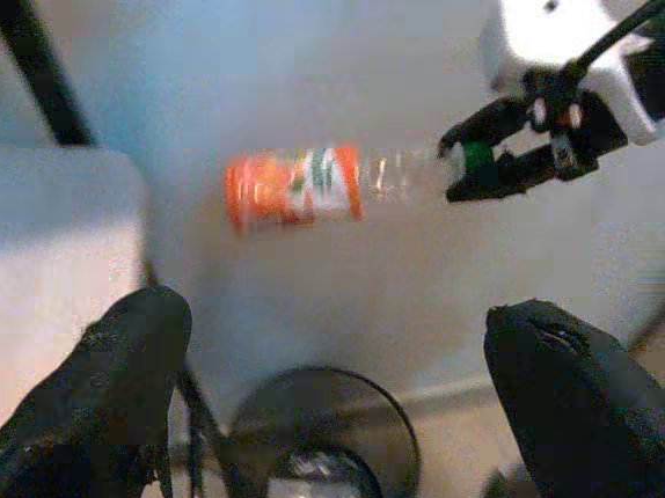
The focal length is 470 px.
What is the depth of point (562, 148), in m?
0.233
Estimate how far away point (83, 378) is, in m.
0.065
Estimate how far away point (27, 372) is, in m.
0.202
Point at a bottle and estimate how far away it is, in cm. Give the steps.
Location: (308, 185)
Edge pixels: (226, 194), (462, 170)
Size in the image = sqrt((462 - 226)**2 + (194 - 170)**2) = 237 px
Actual size ~ 17.0 cm
Depth = focal length * actual size / size in the image = 470 * 17.0 / 237 = 33.7 cm
